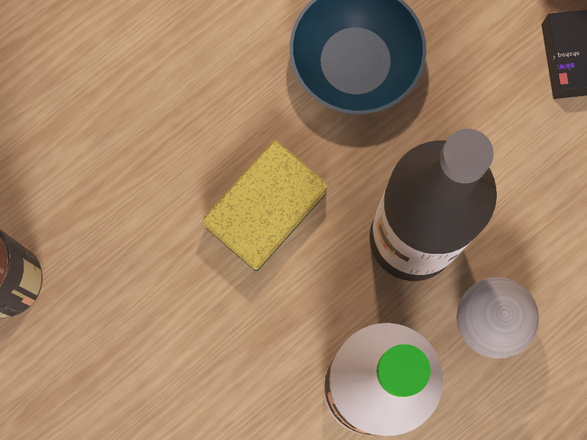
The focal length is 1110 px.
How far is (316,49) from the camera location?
0.986m

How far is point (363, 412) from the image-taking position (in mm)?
731

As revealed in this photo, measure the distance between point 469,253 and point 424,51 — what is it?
0.583ft

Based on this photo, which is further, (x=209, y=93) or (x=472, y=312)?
(x=209, y=93)

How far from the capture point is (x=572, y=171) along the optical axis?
3.196 ft

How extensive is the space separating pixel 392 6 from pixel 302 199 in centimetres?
19.0

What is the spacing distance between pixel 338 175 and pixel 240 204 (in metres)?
0.097

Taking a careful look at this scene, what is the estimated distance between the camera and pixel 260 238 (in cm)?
92.7

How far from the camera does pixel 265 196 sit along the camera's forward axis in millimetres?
933

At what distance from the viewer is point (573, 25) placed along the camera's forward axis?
970 mm

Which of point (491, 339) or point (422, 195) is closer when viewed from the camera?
point (422, 195)

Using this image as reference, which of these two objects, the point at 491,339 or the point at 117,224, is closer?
the point at 491,339

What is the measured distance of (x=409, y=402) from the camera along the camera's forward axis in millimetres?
711

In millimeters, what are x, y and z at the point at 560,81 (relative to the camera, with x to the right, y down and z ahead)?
(230, -120, 960)

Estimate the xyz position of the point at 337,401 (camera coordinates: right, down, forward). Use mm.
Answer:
(29, 123, 752)

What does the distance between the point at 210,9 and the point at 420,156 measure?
324 millimetres

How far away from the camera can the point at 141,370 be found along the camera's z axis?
0.941 metres
